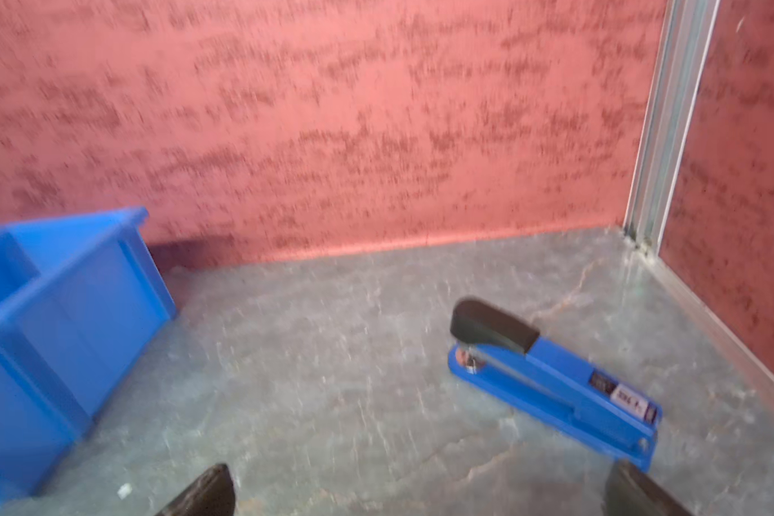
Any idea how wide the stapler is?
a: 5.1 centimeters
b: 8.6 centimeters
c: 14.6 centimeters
a

